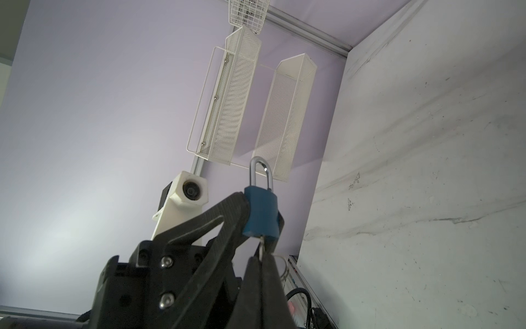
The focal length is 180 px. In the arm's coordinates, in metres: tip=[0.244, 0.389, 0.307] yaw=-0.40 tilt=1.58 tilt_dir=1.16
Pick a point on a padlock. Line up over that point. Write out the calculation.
Padlock: at (260, 212)
Going straight down, the gripper lands at: (257, 264)
Error right in the picture ≈ 0.016 m
Error up in the picture ≈ 0.019 m
Picture right, in the arm's axes = (cos(yaw), sin(yaw)) = (cos(-0.40), sin(-0.40)) = (0.921, -0.389)
Picture up, in the arm's axes = (-sin(yaw), cos(yaw)) = (0.389, 0.921)
Move = error right × picture right + error up × picture up = 0.016 × (0.921, -0.389) + 0.019 × (0.389, 0.921) = (0.022, 0.011) m
New position = tip + move = (0.244, 0.389) + (0.022, 0.011) = (0.266, 0.400) m
Length of the move = √(0.022² + 0.011²) = 0.025 m
Lined up before the move (within 0.02 m)? 0.025 ≥ 0.02, so no
